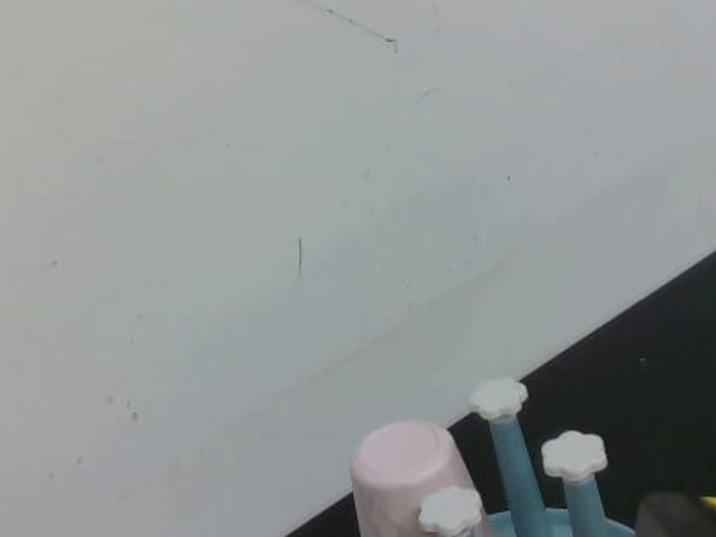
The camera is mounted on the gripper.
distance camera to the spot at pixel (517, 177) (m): 0.793
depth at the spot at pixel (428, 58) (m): 0.718
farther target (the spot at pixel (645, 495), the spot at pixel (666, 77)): spot at pixel (666, 77)
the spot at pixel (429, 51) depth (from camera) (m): 0.717
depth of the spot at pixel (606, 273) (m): 0.877
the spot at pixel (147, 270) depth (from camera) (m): 0.640
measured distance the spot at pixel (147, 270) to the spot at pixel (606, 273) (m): 0.405
